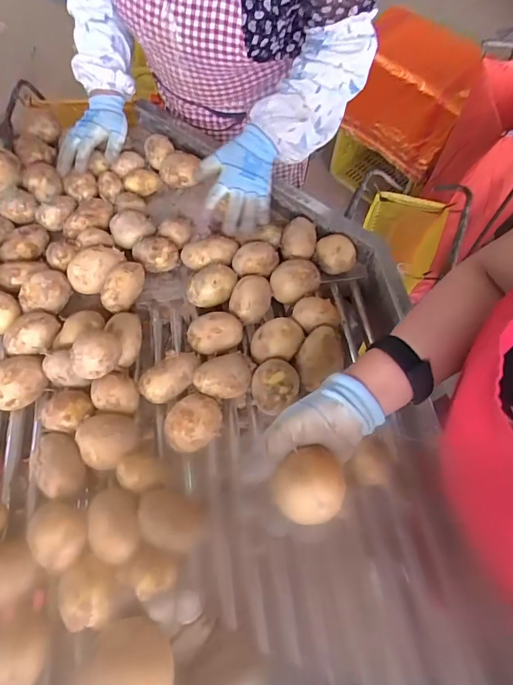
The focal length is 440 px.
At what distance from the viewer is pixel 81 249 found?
636 mm

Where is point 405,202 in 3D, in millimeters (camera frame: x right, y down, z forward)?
(290, -273, 850)

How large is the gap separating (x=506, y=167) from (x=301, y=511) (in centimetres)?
103.0

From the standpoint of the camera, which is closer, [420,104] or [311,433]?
[311,433]

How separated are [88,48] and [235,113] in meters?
0.262

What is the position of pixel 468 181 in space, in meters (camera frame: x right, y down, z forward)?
(0.518, -0.394, 1.068)

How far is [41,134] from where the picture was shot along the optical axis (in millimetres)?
771

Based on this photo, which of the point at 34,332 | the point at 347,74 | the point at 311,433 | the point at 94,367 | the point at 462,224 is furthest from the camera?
the point at 462,224

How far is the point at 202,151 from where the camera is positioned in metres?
0.768

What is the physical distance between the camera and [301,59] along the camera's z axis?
669 mm

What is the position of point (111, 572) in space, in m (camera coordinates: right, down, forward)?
(-0.146, 0.232, 0.440)

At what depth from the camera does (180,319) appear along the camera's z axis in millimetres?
656

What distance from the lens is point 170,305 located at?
25.98 inches

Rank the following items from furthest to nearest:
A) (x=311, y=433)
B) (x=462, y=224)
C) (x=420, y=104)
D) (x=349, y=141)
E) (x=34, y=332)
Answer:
(x=349, y=141), (x=420, y=104), (x=462, y=224), (x=34, y=332), (x=311, y=433)

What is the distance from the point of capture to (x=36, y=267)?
0.645 metres

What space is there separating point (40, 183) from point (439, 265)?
74.0 centimetres

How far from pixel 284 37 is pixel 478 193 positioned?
66.1 centimetres

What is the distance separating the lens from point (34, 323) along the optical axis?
0.570 meters

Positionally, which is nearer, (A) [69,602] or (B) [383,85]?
(A) [69,602]

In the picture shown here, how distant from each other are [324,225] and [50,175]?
1.515 ft

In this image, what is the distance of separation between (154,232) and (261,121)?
0.239 m

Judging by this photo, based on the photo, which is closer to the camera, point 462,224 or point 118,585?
point 118,585

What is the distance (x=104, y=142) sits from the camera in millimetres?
757
